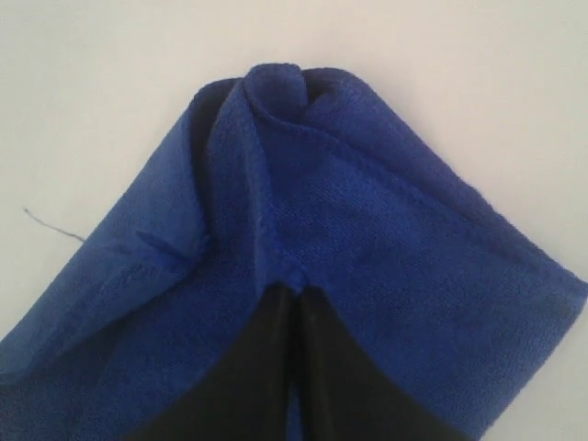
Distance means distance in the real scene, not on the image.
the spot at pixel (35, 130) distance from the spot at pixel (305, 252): 17.1cm.
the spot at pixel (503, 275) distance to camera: 16.5cm.
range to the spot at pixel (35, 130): 24.7cm.
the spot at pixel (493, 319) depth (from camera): 16.2cm.
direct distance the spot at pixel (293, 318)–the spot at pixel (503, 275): 9.7cm.
